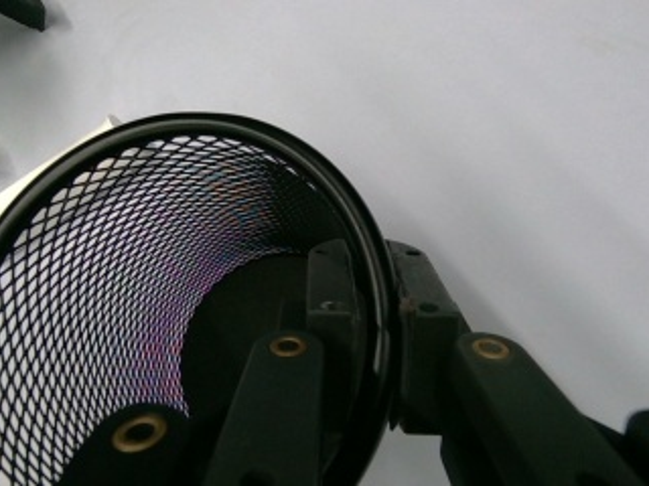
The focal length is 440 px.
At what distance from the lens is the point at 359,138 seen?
200 millimetres

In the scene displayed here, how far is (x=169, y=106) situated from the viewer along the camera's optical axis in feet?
0.72

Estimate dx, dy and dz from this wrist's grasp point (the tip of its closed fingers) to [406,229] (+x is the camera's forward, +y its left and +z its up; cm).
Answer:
(7.1, -2.6, 1.2)

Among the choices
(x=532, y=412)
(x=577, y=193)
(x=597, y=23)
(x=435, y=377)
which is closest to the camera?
(x=532, y=412)

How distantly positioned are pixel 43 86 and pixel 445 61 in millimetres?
216

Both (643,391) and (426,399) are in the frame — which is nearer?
(426,399)

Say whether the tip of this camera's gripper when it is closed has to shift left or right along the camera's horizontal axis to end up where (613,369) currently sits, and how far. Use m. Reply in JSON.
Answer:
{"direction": "right", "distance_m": 0.095}

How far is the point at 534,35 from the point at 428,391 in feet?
0.62

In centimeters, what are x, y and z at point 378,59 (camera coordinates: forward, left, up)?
(21.2, -2.6, 8.8)

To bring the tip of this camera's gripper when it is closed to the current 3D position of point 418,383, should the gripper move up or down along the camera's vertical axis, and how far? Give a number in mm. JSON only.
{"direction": "down", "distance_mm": 19}

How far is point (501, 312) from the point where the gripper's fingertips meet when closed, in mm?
84

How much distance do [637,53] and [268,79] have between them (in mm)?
166

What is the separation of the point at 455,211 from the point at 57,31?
24.8 centimetres

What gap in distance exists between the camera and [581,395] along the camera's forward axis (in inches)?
6.10

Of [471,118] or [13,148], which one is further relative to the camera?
[13,148]

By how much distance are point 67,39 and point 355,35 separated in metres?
0.17

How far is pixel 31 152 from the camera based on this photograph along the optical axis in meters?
0.23

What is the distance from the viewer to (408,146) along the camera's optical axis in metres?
0.20

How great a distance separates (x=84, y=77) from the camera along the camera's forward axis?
23.8 cm

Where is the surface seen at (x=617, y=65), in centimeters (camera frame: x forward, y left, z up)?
(19.1, -12.7, 7.7)

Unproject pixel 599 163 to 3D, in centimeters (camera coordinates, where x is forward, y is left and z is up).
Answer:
(18.0, -11.2, 3.3)

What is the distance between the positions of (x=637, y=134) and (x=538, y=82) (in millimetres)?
45

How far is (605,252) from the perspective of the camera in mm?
169

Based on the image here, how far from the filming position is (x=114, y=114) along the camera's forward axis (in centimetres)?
22.6

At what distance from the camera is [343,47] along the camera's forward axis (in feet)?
0.71

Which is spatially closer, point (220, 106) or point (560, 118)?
point (560, 118)

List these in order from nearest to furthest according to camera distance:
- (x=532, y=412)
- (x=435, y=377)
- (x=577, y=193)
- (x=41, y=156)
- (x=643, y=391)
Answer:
(x=532, y=412), (x=435, y=377), (x=643, y=391), (x=577, y=193), (x=41, y=156)
